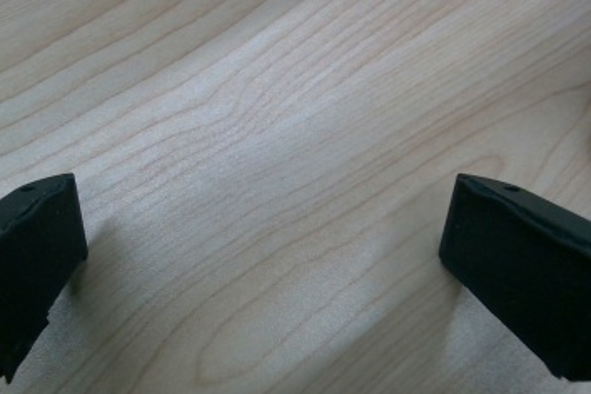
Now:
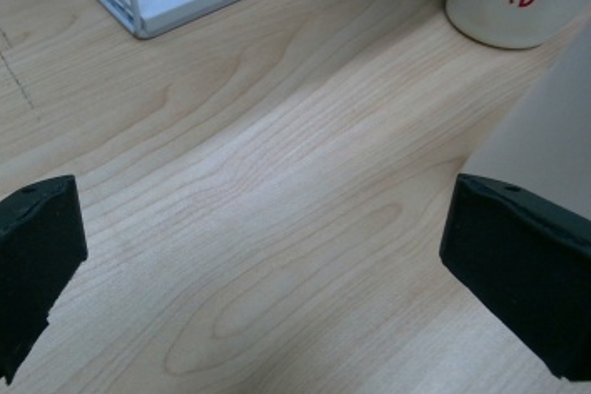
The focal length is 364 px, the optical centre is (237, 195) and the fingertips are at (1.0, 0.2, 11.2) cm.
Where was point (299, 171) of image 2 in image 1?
[339, 101]
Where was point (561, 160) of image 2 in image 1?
out of view
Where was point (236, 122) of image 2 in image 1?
[238, 25]
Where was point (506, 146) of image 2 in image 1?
out of view
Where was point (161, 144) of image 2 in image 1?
[119, 58]
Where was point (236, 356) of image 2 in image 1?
out of view
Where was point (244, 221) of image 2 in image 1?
[250, 181]
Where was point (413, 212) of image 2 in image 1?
[523, 169]
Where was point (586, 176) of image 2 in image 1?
out of view
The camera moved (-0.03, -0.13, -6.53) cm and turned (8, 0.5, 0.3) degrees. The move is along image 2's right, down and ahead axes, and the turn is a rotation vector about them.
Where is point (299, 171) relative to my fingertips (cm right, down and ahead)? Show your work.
Match in image 1: (339, 101)
Lens distortion: small
With the camera's turn undone = (339, 101) rotated by (-8, -0.5, -0.3) degrees = (333, 153)
Parallax in x = 333 - 299 = 34 px
Pixels from centre = 333 - 237 = 96 px
Depth = (focal length * move right - pixels from centre * move ahead) / parallax = (364 * (-0.03) - 96 * (-6.53)) / 34 = (-10.92 - (-626.88)) / 34 = 615.96 / 34 = 18.1 cm
Right of the camera = (x - centre x) * depth / focal length = (299 - 237) * 18.1 / 364 = 3.1 cm
Down from the camera = (y - centre y) * depth / focal length = (171 - 195) * 18.1 / 364 = -1.2 cm
Offset = (right, down, depth) - fingertips = (3.1, -1.2, 18.1) - (1.0, 0.2, 11.2) = (2.1, -1.4, 6.9) cm
Is that point where the fingertips would close? no
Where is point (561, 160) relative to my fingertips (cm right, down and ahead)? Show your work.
Match in image 1: out of view, so can't triangulate
Depth ~ 12.6 cm
Right of the camera ~ 11.4 cm
Down from the camera ~ -1.2 cm
Offset = (right, down, depth) - fingertips = (11.4, -1.2, 12.6) - (1.0, 0.2, 11.2) = (10.4, -1.4, 1.4) cm
Is that point where the fingertips would close? no
